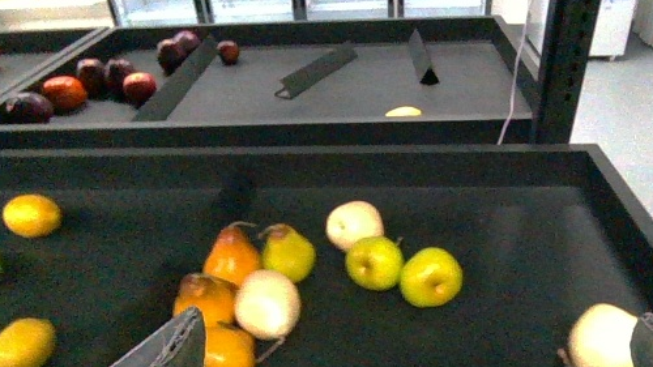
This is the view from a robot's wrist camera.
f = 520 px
From where this photo was taken, how far away is the green apples? In cm, please.
Answer: 67.2
Across, is one of the green apples bigger than 10 cm?
Answer: no
